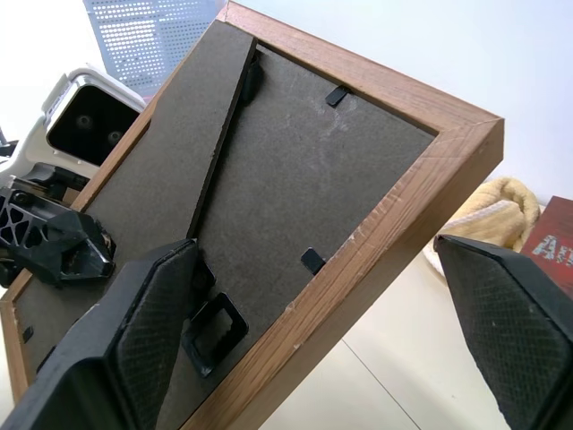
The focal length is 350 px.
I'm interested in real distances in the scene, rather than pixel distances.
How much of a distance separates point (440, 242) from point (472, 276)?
0.016 meters

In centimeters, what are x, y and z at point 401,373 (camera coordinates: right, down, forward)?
(10.2, 13.4, 29.6)

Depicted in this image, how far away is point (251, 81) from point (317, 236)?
0.062m

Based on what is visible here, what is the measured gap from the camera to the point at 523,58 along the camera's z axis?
0.446 m

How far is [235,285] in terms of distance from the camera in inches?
3.93

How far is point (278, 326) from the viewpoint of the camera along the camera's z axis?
0.085m

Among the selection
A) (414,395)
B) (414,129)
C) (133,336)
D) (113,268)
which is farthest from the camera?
(414,395)

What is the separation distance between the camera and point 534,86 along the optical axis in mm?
445

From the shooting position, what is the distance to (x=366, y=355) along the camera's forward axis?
1.028ft

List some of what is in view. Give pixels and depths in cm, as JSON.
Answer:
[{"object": "red book", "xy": [555, 243], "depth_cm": 32.9}]

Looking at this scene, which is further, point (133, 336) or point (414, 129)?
point (414, 129)

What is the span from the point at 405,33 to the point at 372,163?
23.28 inches

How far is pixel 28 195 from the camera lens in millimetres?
156

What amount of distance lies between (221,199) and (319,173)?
34mm

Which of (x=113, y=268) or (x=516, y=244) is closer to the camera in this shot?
(x=113, y=268)

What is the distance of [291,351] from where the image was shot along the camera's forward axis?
0.256ft

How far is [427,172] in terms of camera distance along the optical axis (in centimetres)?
8.1

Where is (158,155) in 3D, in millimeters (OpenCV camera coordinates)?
(-46, -22, 131)
